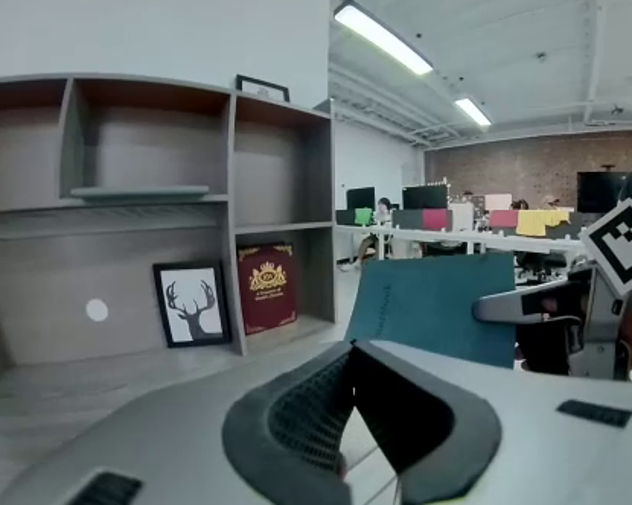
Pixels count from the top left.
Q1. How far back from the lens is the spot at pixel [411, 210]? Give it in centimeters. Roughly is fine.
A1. 257 cm

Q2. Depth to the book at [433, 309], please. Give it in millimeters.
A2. 248 mm

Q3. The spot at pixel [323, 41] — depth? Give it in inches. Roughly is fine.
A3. 24 in

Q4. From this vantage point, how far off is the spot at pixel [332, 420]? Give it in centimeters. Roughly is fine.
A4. 9 cm

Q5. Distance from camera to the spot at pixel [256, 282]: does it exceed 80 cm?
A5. No

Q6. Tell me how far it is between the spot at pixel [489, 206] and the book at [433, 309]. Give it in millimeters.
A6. 5139 mm

